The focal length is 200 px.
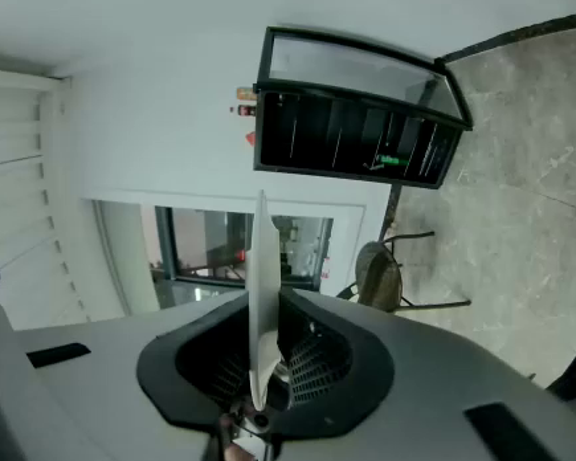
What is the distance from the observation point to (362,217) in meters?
1.383

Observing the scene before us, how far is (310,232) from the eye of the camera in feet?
5.851

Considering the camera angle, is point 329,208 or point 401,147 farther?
point 329,208

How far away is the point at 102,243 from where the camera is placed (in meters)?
1.536

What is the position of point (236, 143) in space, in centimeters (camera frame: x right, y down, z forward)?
(-29.8, -49.8, 105.7)

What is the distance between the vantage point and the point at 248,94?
2.569ft

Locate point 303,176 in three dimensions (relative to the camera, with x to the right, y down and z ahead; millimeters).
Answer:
(103, -331, 1215)

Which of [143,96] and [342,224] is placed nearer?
[143,96]

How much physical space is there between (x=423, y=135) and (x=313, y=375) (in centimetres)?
119.0

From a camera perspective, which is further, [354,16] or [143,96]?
[143,96]

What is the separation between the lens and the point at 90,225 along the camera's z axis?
137.5cm

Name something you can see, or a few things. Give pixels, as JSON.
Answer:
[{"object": "plate", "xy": [262, 252]}]

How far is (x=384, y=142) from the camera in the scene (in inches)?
40.73

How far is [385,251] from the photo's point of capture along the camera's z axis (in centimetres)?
91.1

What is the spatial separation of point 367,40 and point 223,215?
1.555 meters

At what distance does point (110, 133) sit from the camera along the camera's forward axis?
3.136 feet

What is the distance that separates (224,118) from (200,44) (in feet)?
1.551

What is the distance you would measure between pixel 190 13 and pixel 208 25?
12.7 cm
